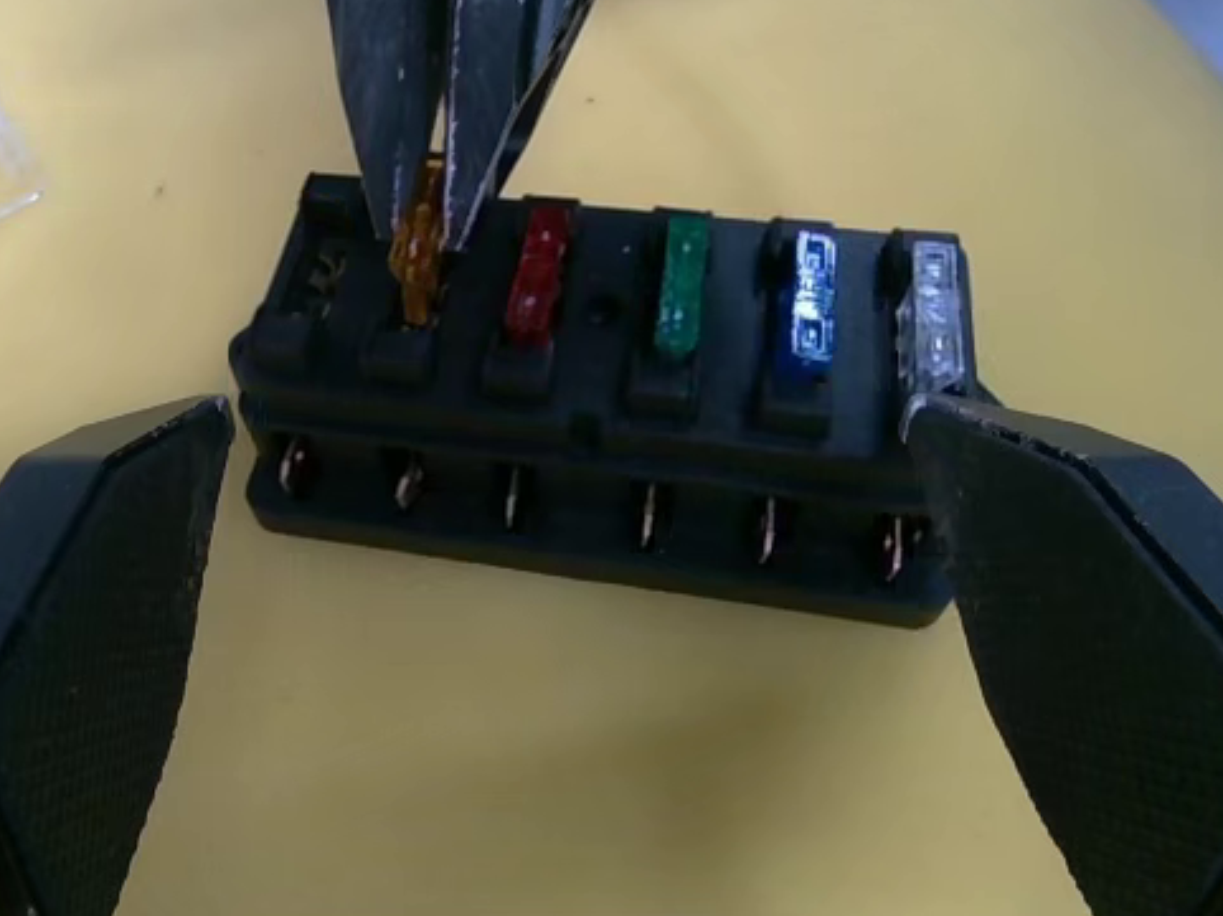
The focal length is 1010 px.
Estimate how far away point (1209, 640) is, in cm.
6.1
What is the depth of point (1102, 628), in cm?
7.1
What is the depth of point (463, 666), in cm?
13.2
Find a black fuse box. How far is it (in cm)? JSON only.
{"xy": [716, 475], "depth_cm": 11.8}
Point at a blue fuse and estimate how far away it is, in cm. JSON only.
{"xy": [808, 326], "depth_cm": 11.7}
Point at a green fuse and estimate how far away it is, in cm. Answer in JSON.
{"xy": [678, 331], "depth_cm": 11.7}
